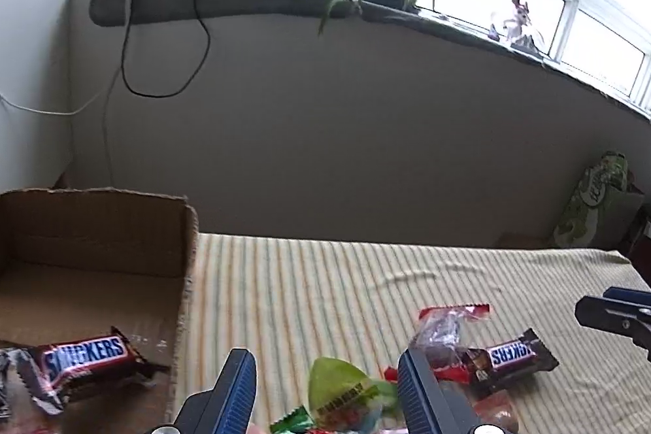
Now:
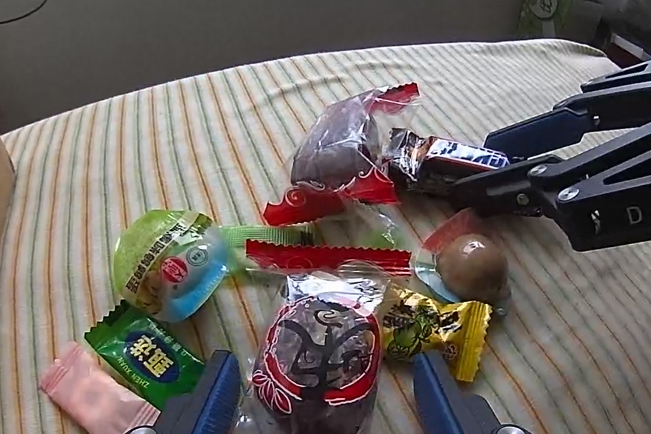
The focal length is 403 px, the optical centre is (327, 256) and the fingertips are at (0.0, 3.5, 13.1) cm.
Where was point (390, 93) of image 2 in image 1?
[474, 311]
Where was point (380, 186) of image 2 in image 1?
[462, 376]
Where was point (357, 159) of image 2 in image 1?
[451, 355]
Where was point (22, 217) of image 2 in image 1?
[202, 318]
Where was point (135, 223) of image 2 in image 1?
[314, 363]
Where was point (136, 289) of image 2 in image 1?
[323, 414]
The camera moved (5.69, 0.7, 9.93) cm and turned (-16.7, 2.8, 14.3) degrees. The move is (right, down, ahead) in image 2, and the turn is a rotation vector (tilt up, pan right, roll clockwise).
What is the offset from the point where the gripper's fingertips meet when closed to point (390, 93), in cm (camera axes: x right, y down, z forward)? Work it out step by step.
In image 1: (474, 311)
Lens distortion: too large to triangulate
Depth by eye ≈ 16.5 cm
Right of the camera ≈ 2.8 cm
Down from the camera ≈ -7.2 cm
Offset = (right, down, depth) - fingertips = (2.8, -7.2, 16.5) - (0.0, 3.5, 13.1) = (2.8, -10.7, 3.4) cm
If I closed now, would that point be between the fingertips? no
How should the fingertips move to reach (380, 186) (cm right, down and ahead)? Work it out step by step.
In image 1: (462, 376)
Lens distortion: too large to triangulate
Depth by eye ≈ 13.3 cm
Right of the camera = (x - centre x) × depth / focal length = (380 - 327) × 13.3 / 403 = 1.7 cm
Down from the camera = (y - centre y) × depth / focal length = (186 - 256) × 13.3 / 403 = -2.3 cm
Offset = (right, down, depth) - fingertips = (1.7, -2.3, 13.3) - (0.0, 3.5, 13.1) = (1.7, -5.8, 0.2) cm
If I closed now, would that point be between the fingertips? no
